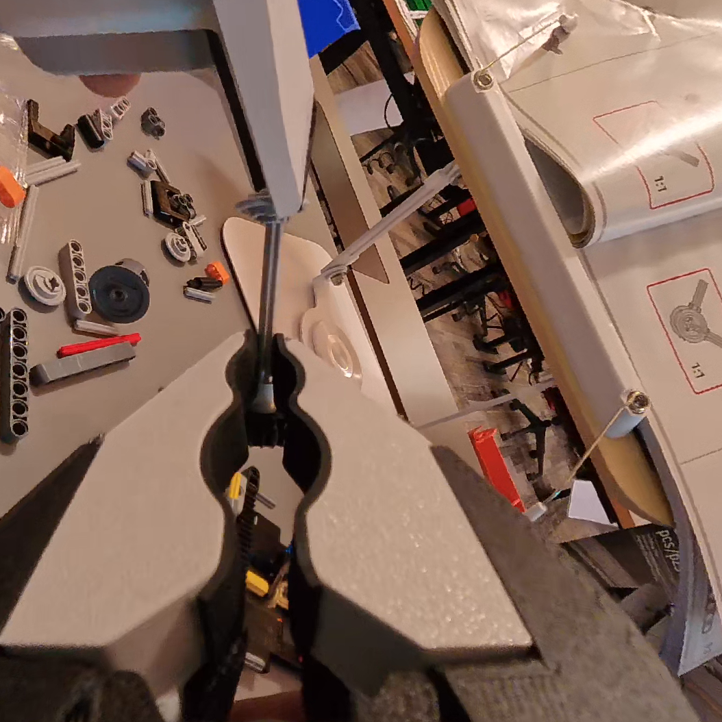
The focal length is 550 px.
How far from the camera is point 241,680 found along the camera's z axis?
0.232 metres

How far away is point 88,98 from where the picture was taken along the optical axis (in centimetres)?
30.9

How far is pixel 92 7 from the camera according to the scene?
0.322ft

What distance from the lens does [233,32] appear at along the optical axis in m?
0.101

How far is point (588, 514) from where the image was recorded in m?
3.882

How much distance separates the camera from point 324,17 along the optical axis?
1.641ft

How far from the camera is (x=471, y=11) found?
354 mm

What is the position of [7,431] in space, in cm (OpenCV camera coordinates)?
(-12.8, 2.5, 17.8)

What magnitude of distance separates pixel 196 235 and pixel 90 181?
0.072m

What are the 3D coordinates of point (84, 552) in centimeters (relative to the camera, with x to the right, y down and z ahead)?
(-3.8, 2.6, 6.8)

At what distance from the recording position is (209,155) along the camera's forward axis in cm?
40.6

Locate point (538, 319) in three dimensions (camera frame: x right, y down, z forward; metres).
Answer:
(0.092, -0.022, 0.328)

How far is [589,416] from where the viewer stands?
31.7 centimetres
